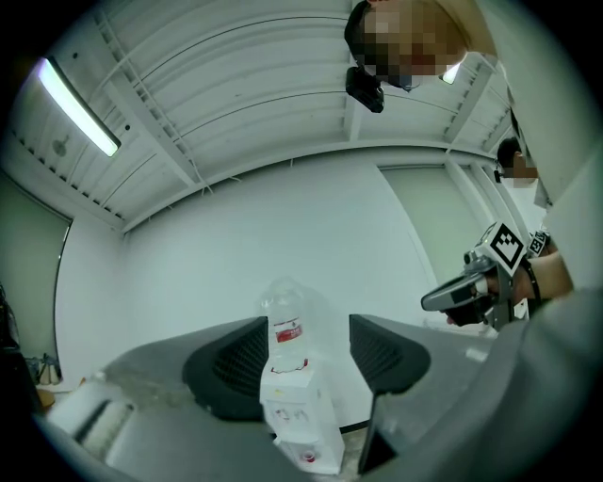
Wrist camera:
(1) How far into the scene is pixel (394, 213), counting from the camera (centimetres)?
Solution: From where the picture was taken, pixel (394, 213) is about 124.1 centimetres away.
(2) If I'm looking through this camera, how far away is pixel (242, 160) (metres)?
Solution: The estimated depth of pixel (242, 160) from the camera is 1.416 metres.
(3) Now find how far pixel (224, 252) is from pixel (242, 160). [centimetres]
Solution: Pixel (242, 160) and pixel (224, 252) are 105.8 centimetres apart.
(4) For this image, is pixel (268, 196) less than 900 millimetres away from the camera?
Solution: No.
